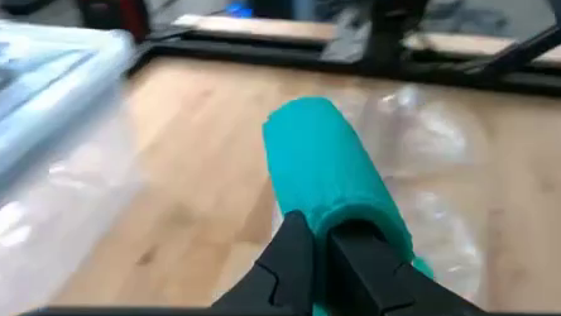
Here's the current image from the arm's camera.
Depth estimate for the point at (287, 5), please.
229.3 cm
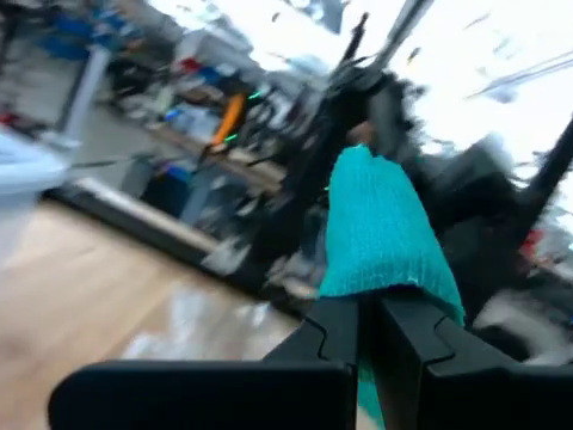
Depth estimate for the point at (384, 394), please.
7.9 cm
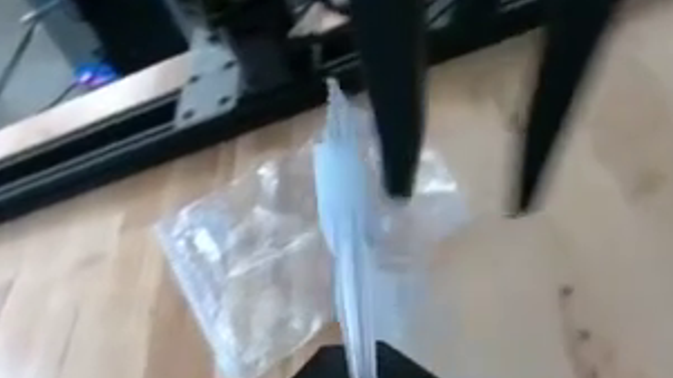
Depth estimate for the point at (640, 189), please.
36.3 cm
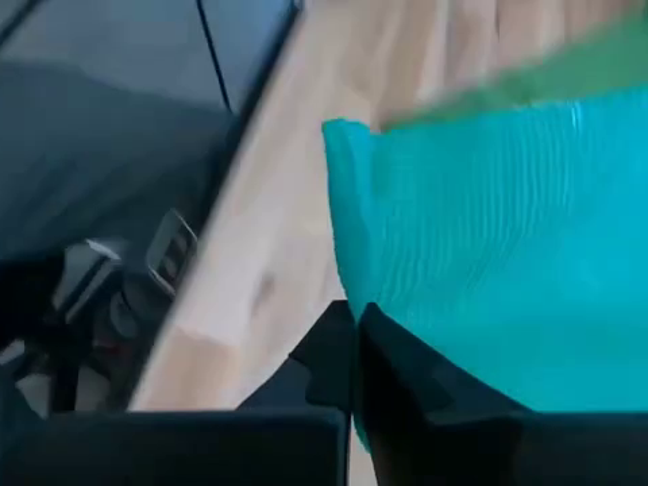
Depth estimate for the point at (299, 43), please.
42.5 cm
